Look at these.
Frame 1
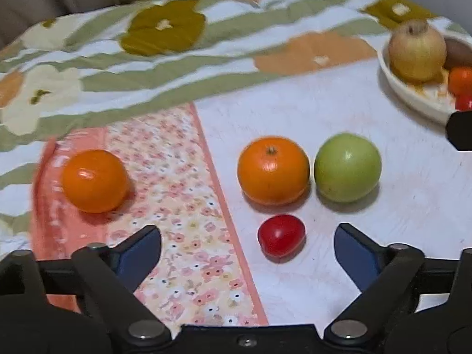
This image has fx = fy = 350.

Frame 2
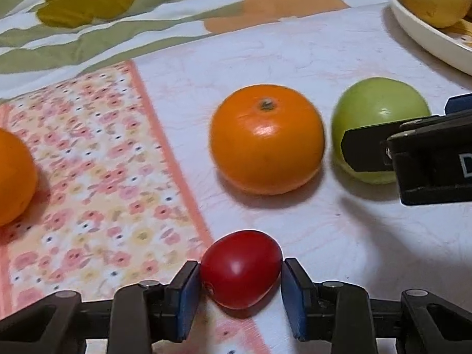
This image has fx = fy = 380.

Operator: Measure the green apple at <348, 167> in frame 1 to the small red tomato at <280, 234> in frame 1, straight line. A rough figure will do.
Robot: 7cm.
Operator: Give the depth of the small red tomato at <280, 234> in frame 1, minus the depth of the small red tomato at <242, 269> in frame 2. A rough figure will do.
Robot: 10cm.
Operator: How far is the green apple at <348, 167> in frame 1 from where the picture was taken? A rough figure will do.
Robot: 25cm.
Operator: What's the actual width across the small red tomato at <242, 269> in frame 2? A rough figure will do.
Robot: 3cm.
